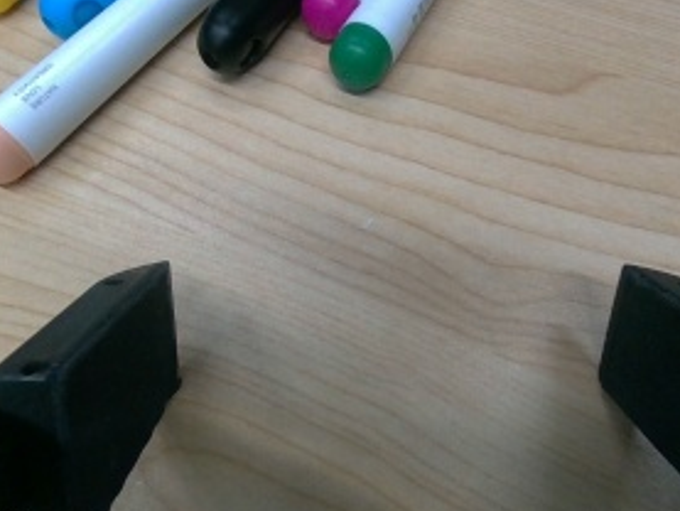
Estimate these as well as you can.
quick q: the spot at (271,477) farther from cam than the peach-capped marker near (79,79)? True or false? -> False
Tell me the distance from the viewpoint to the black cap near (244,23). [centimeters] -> About 13.0 cm.
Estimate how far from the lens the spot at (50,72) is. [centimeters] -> Estimated at 12.1 cm.
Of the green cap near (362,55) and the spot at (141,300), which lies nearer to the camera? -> That's the spot at (141,300).
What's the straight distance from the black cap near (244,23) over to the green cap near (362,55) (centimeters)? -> Best guess: 3.0 cm.
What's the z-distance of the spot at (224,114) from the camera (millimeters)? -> 134 mm.
